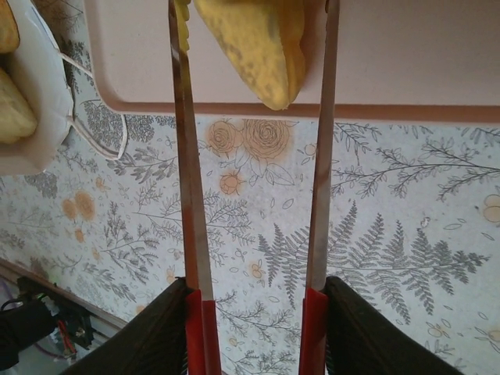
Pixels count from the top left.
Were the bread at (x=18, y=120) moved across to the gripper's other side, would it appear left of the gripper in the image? no
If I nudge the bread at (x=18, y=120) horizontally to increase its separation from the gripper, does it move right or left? left
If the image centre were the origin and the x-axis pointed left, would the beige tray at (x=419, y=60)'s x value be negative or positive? negative
